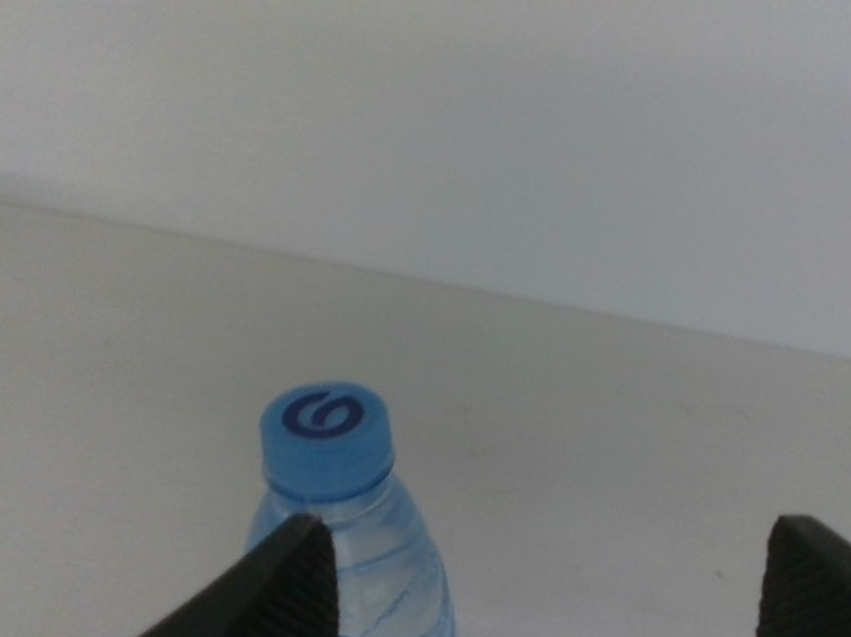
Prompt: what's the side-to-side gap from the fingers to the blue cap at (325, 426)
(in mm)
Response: 52 millimetres left.

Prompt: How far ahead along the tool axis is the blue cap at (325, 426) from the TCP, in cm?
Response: 9.3 centimetres.

